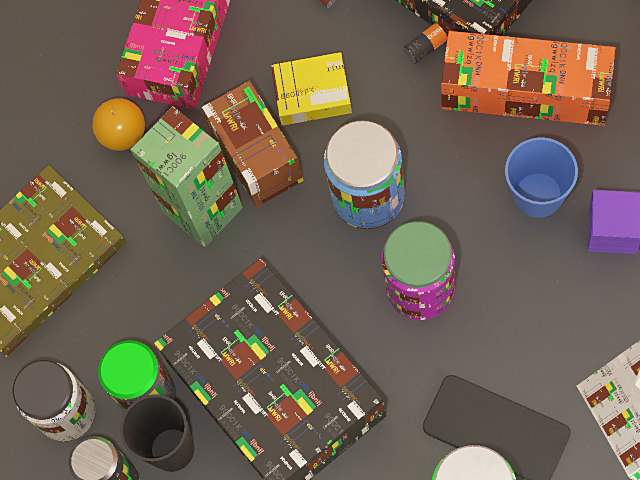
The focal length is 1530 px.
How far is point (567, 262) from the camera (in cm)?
179.1
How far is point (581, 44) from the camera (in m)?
1.803
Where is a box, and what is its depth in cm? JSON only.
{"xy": [272, 377], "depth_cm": 168.7}
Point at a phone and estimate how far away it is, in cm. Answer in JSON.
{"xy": [496, 427], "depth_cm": 172.4}
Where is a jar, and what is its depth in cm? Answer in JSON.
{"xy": [54, 400], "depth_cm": 166.6}
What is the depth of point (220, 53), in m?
1.923
